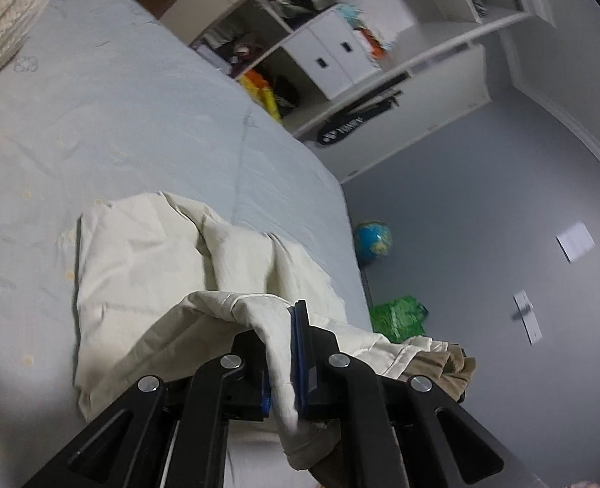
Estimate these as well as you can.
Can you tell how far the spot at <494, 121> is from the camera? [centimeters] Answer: 178.2 cm
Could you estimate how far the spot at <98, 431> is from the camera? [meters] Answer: 0.037 m
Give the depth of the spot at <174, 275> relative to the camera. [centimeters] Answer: 27.2 cm
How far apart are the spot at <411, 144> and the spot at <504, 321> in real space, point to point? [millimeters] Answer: 1829 mm
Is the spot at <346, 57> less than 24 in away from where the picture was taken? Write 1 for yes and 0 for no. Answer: 0
